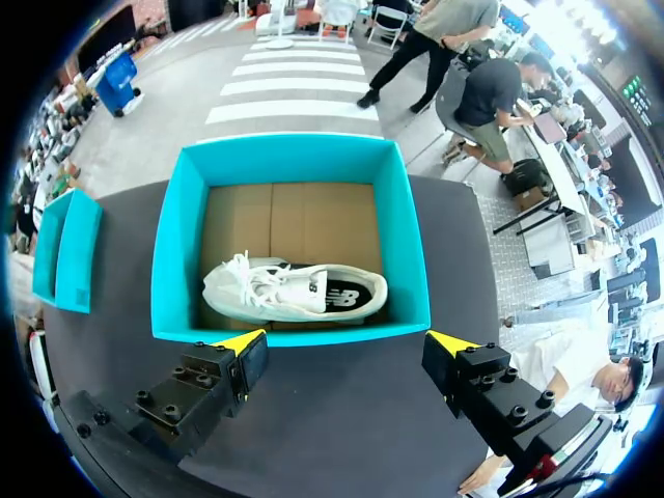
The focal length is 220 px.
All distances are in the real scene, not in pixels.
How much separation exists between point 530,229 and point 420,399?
6.527 ft

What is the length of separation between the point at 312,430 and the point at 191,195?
0.484m

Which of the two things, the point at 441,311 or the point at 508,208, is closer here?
the point at 441,311

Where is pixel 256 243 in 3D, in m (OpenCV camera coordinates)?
(-0.166, -0.022, 0.380)

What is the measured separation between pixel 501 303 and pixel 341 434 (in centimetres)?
159.6

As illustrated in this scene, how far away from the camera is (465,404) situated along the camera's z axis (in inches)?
2.25

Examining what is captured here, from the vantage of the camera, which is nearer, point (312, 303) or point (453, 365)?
point (453, 365)

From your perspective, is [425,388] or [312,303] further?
[425,388]

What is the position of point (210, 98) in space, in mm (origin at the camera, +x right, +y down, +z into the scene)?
(-1317, -1516, 1382)

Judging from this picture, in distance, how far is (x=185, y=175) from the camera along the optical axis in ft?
0.908

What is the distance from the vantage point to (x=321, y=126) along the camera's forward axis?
4.826 feet

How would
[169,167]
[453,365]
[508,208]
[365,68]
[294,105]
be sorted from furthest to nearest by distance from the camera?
[365,68], [508,208], [294,105], [169,167], [453,365]

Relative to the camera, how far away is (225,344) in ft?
0.265

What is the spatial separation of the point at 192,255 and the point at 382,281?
0.326 metres

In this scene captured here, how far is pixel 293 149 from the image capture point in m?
0.327

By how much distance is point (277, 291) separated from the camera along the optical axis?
284 mm

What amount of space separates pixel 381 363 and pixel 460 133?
141.4cm

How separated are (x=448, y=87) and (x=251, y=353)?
5.062ft

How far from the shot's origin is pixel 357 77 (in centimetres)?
176.0

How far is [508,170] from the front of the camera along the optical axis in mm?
1170

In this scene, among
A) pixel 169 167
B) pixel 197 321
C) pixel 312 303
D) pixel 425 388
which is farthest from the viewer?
pixel 169 167

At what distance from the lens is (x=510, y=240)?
154.5 centimetres

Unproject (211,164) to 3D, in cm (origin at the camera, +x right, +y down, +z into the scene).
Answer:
(-24.6, -16.5, 31.6)
